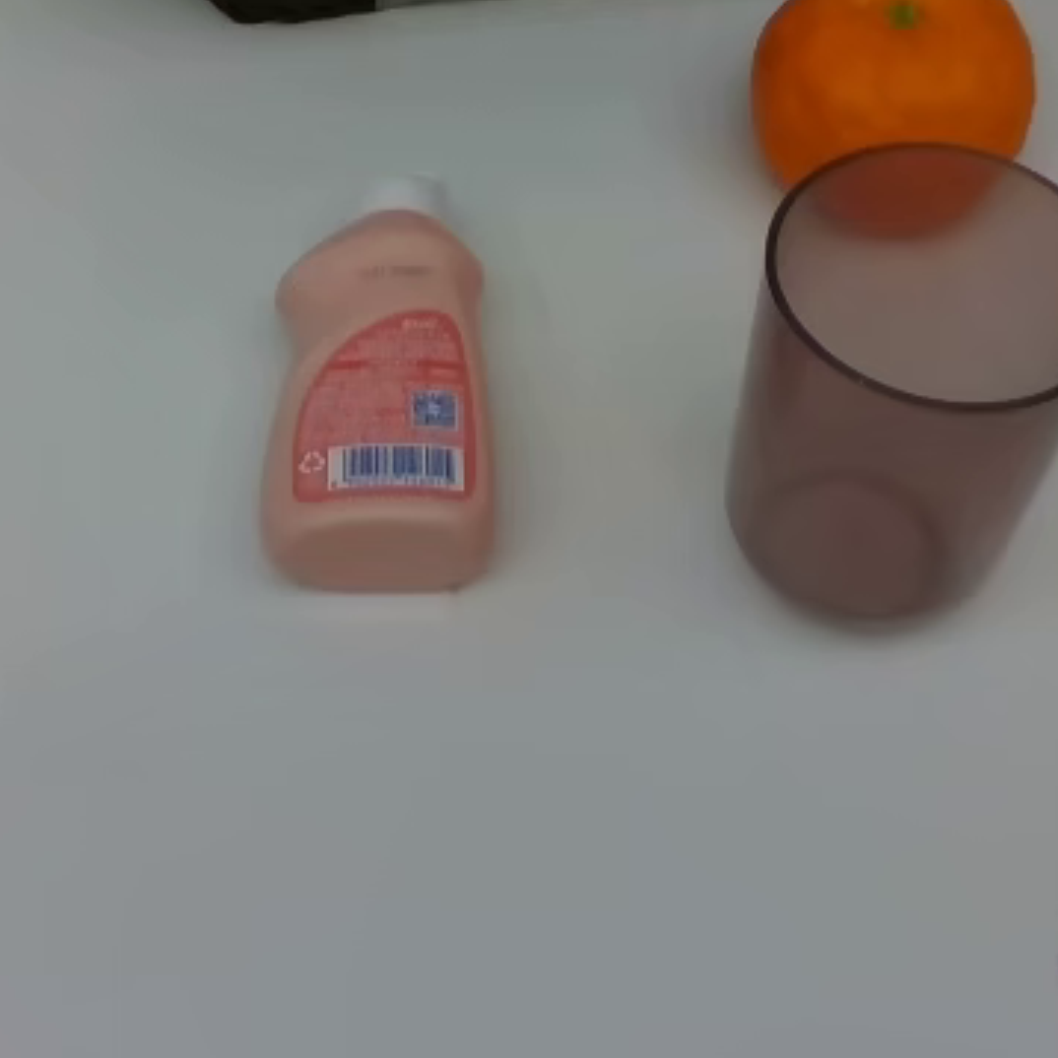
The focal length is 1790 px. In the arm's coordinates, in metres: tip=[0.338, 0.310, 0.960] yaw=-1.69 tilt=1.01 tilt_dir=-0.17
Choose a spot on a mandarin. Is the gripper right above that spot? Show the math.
Mandarin: at (891, 63)
Going straight down, the gripper lands: below the image
Error right in the image ~ 0.127 m
Error up in the image ~ 0.278 m
Image right, in the arm's axes = (cos(yaw), sin(yaw)) = (cos(-1.69), sin(-1.69)) = (-0.119, -0.993)
Image up, in the arm's axes = (-sin(yaw), cos(yaw)) = (0.993, -0.119)
Move = error right * image right + error up * image up = 0.127 * (-0.119, -0.993) + 0.278 * (0.993, -0.119) = (0.261, -0.159) m
New position = tip + move = (0.338, 0.310) + (0.261, -0.159) = (0.599, 0.151) m
Length of the move = sqrt(0.261**2 + (-0.159)**2) = 0.306 m
Lined up (within 0.02 m)? 0.306 >= 0.02, so no
